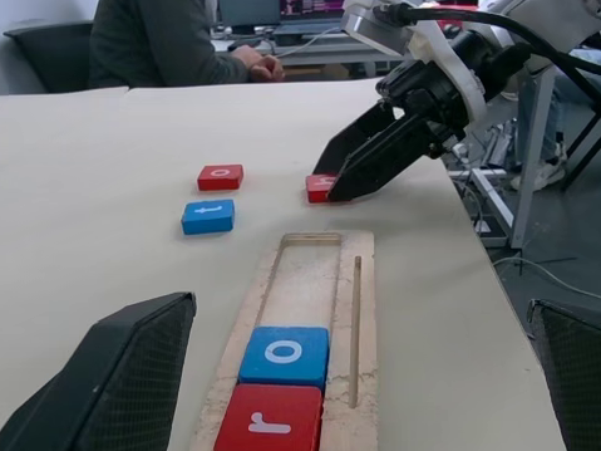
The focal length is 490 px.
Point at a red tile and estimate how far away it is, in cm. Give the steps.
Pixel: (270, 430)
Edge pixels: (221, 425), (319, 429)
Span in pixels = sqrt((319 - 221)^2 + (429 - 425)^2) = 98 px
Actual span ≈ 3.0 cm
Depth = focal length * actual span / span in pixels = 490 * 3.0 / 98 = 15.0 cm
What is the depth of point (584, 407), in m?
0.081
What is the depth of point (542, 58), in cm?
29.1
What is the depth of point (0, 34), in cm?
95.9
